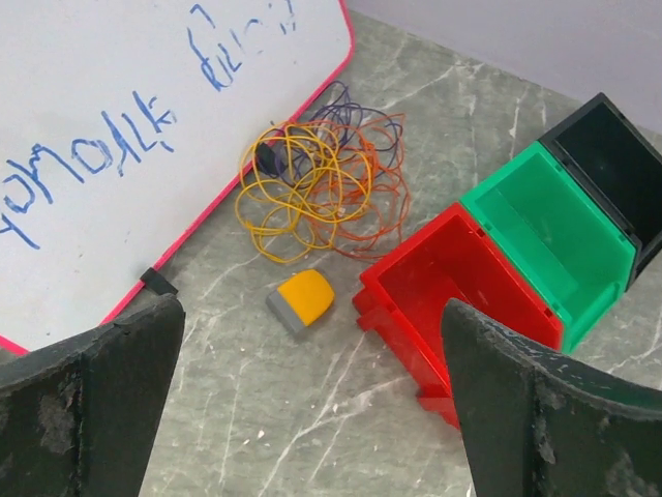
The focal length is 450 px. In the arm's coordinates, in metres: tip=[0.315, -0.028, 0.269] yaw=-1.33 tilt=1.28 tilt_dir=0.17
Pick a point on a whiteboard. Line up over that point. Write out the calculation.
Whiteboard: pixel (84, 109)
Going straight down, the gripper lands at: (252, 380)
Offset right in the picture ≈ -0.134 m
Offset up in the picture ≈ 0.158 m
Picture right, in the arm's axes = (cos(yaw), sin(yaw)) = (cos(-1.33), sin(-1.33)) = (0.238, -0.971)
Picture up, in the arm's axes = (-sin(yaw), cos(yaw)) = (0.971, 0.238)
Move = offset right × picture right + offset up × picture up = -0.134 × (0.238, -0.971) + 0.158 × (0.971, 0.238) = (0.122, 0.168) m
New position = tip + move = (0.315, -0.028) + (0.122, 0.168) = (0.437, 0.140) m
Distance to move = √(0.122² + 0.168²) = 0.208 m
Lined up to begin with (within 0.02 m)? 0.208 ≥ 0.02, so no
